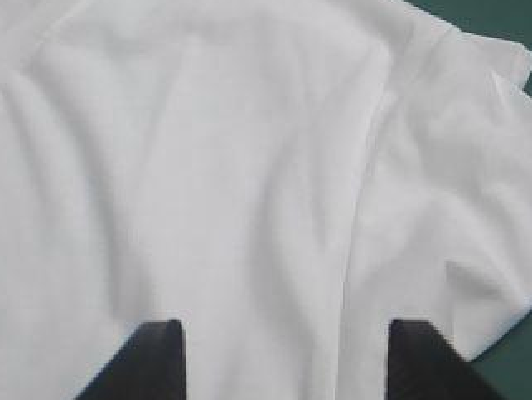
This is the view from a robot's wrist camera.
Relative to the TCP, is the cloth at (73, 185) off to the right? No
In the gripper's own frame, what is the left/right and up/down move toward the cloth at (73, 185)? 85 mm to the left and 57 mm down
